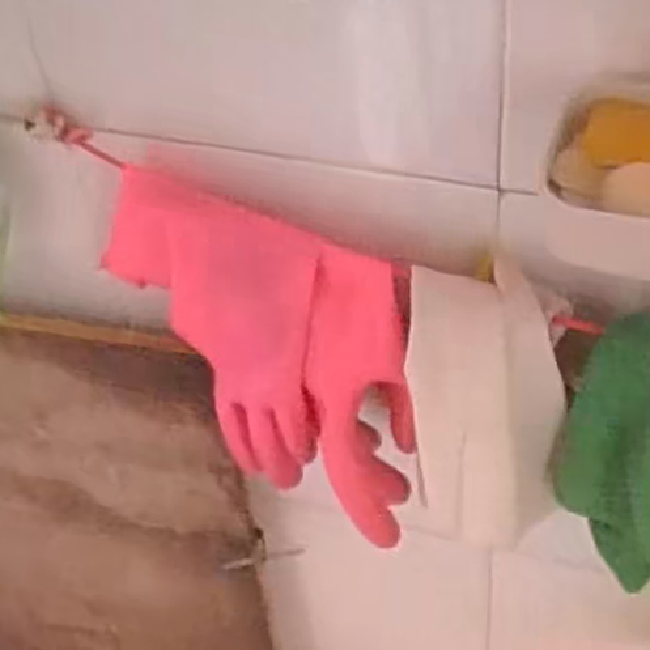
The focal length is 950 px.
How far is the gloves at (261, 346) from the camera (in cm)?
53.9
